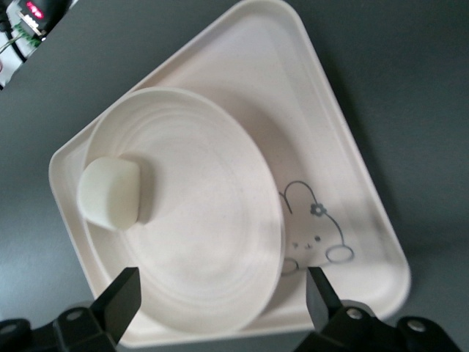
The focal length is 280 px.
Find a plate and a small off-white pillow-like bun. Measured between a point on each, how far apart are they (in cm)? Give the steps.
Plate: at (206, 240), depth ≈ 23.2 cm
Small off-white pillow-like bun: at (108, 197), depth ≈ 23.4 cm
Difference across the image ≈ 8.9 cm
Depth difference = 23.4 - 23.2 = 0.2 cm
Total distance = √(difference across the image² + depth difference²) = √(8.9² + 0.2²) = 8.9 cm
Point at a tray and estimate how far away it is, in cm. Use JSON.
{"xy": [253, 62], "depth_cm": 19.5}
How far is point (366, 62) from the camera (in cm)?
16.7
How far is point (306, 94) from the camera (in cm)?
18.2
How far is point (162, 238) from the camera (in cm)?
25.4
